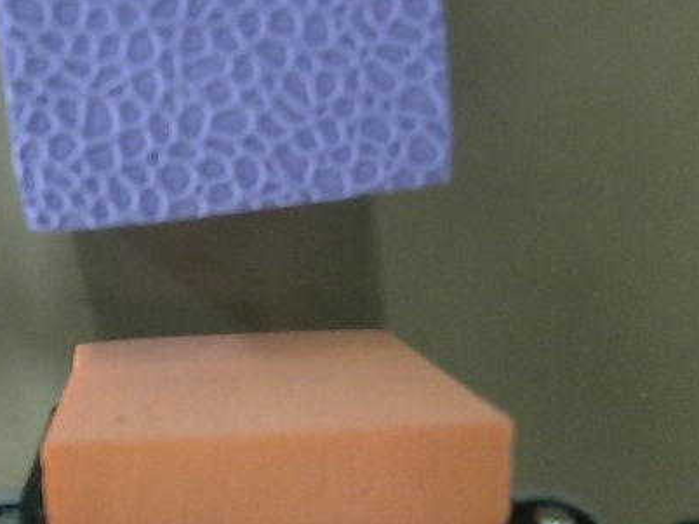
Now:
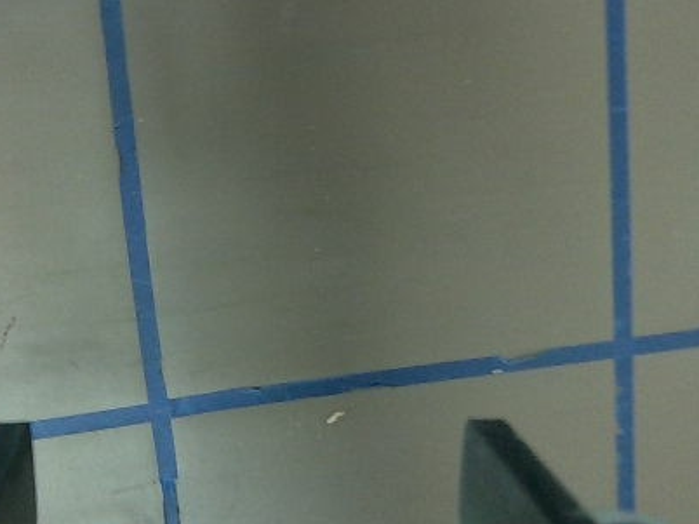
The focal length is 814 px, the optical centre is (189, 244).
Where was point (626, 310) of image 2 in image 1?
out of view
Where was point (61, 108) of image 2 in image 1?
[616, 251]
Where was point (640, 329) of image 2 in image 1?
out of view
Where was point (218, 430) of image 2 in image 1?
out of view
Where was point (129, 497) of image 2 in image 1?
out of view
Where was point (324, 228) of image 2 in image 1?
out of view
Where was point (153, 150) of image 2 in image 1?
out of view
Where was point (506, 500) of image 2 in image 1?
on the gripper
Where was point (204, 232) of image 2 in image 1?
out of view
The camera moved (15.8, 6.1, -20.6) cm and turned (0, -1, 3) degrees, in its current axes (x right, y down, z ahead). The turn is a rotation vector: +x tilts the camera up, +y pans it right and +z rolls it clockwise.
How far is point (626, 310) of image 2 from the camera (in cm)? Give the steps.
Same point in image 1: out of view, so can't triangulate
Depth ~ 41.3 cm
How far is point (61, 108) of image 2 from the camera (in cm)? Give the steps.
Same point in image 1: (616, 251)
Lens distortion: small
With the camera's turn undone = (616, 251) rotated by (0, 1, -3) degrees = (634, 228)
Shift in x = 634 - 61 = 573 px
Pixels from centre = 634 - 189 = 445 px
Depth = (focal length * move right - pixels from centre * move ahead) / shift = (814 * 15.8 - 445 * (-20.6)) / 573 = (12861.2 - (-9167)) / 573 = 22028.2 / 573 = 38.4 cm
